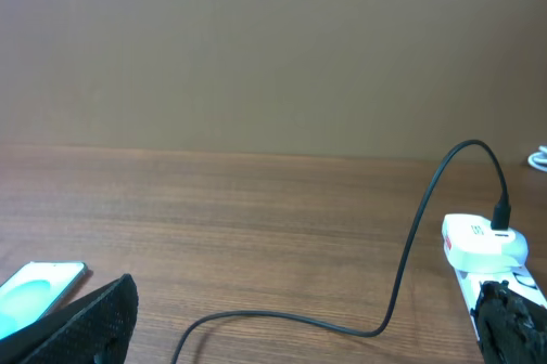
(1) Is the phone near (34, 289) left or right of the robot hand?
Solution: Left.
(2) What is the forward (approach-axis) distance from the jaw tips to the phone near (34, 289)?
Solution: 0.184 meters along the approach axis.
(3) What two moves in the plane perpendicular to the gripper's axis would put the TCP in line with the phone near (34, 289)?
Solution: It's 0.264 meters left and 0.176 meters down in the gripper's frame.
